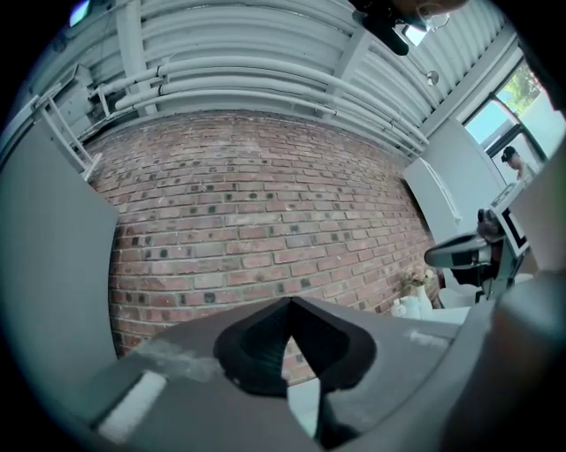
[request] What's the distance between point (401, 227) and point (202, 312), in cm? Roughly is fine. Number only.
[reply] 124
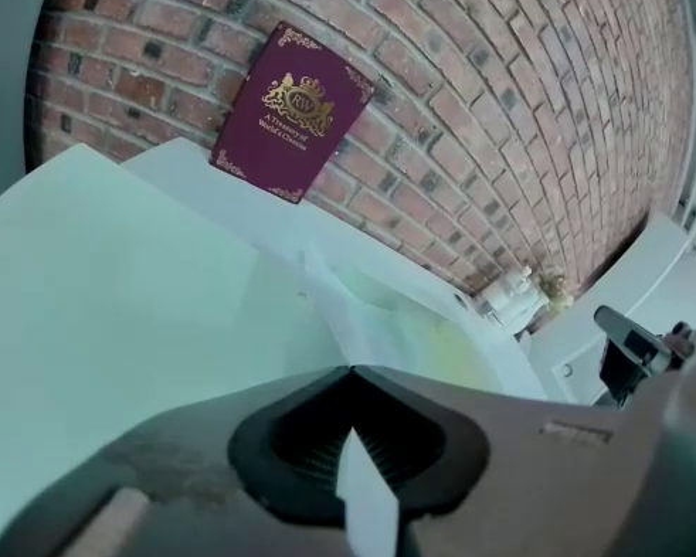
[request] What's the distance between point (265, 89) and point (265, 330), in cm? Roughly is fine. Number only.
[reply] 28
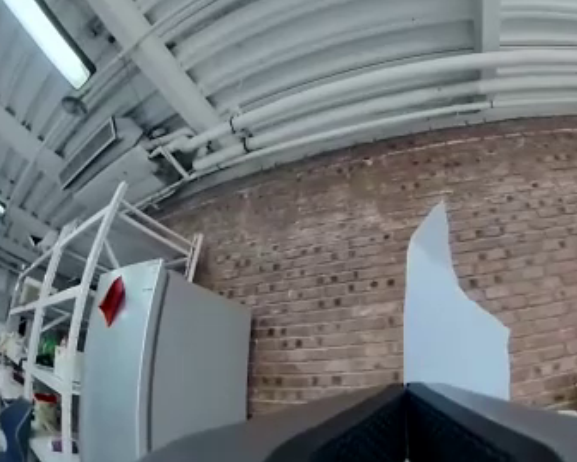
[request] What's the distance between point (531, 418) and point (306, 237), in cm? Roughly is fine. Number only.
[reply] 138
